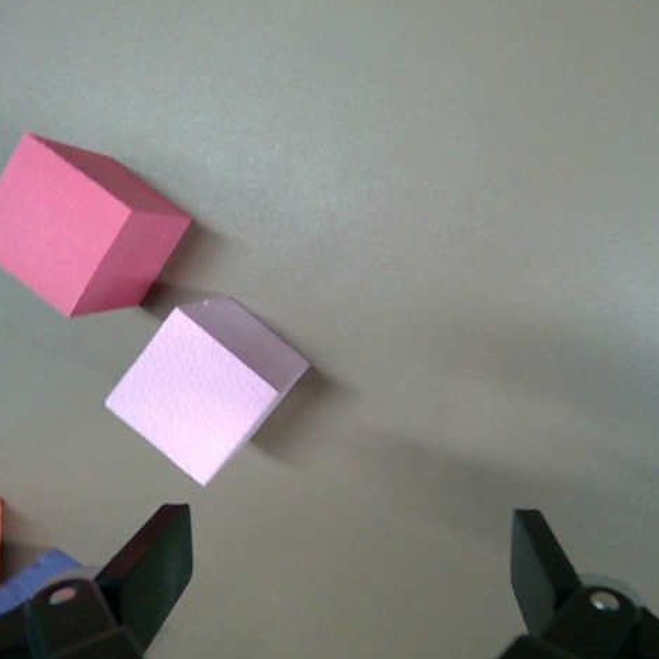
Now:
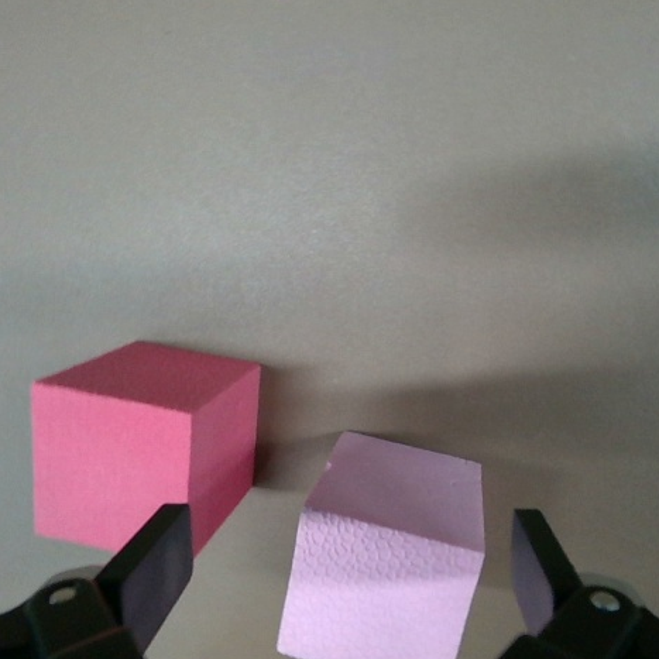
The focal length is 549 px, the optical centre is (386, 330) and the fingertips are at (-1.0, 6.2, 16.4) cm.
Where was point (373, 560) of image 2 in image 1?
[204, 365]
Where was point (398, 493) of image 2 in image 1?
[243, 340]
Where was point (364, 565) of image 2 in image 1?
[196, 366]
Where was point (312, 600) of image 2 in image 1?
[148, 376]
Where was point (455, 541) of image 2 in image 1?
[264, 377]
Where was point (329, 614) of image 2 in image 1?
[155, 392]
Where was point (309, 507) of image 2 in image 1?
[180, 310]
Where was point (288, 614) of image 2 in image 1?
[126, 380]
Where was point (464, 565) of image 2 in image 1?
[262, 395]
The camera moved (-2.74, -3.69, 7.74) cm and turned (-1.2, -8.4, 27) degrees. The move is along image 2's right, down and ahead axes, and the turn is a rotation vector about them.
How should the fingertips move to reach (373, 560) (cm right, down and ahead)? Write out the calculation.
Same point in image 1: (204, 365)
Lens distortion: small
Corrected for the turn = (204, 365) rotated by (1.2, 8.4, -27) degrees = (319, 411)
Shift in y = 411 − 560 = -149 px
Pixels from centre = 411 − 330 = 81 px
Depth = (focal length × move down − pixels from centre × move ahead) ÷ shift = (549 × (-3.69) − 81 × 7.74) ÷ (-149) = (-2025.81 − 626.94) ÷ (-149) = -2652.75 ÷ (-149) = 17.8 cm
Right of the camera = (x − centre x) × depth ÷ focal length = (373 − 386) × 17.8 ÷ 549 = -0.4 cm
Down from the camera = (y − centre y) × depth ÷ focal length = (560 − 330) × 17.8 ÷ 549 = 7.5 cm
From the fingertips = (right, down, depth) − fingertips = (-0.4, 7.5, 17.8) − (-1.0, 6.2, 16.4) = (0.6, 1.3, 1.4) cm
Is that point where the fingertips would close? maybe
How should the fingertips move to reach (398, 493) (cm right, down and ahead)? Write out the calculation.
Same point in image 1: (243, 340)
Lens distortion: small
Corrected for the turn = (243, 340) rotated by (1.2, 8.4, -27) degrees = (340, 373)
Shift in y = 373 − 493 = -120 px
Pixels from centre = 373 − 330 = 43 px
Depth = (focal length × move down − pixels from centre × move ahead) ÷ shift = (549 × (-3.69) − 43 × 7.74) ÷ (-120) = (-2025.81 − 332.82) ÷ (-120) = -2358.63 ÷ (-120) = 19.7 cm
Right of the camera = (x − centre x) × depth ÷ focal length = (398 − 386) × 19.7 ÷ 549 = 0.4 cm
Down from the camera = (y − centre y) × depth ÷ focal length = (493 − 330) × 19.7 ÷ 549 = 5.8 cm
From the fingertips = (right, down, depth) − fingertips = (0.4, 5.8, 19.7) − (-1.0, 6.2, 16.4) = (1.4, -0.4, 3.3) cm
Is that point where the fingertips would close? no
